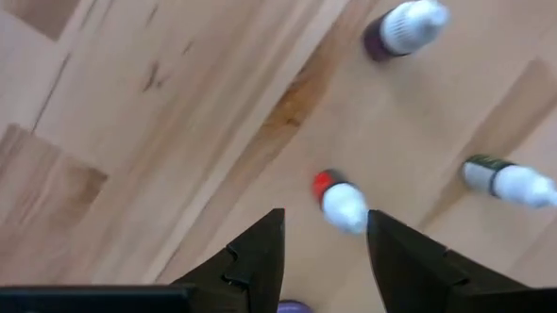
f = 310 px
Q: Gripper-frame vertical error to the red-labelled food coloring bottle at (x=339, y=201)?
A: up 0.3 cm
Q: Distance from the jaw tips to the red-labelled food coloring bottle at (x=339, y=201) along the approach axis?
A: 1.4 cm
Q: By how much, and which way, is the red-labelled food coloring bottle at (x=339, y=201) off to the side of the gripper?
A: right 0.4 cm
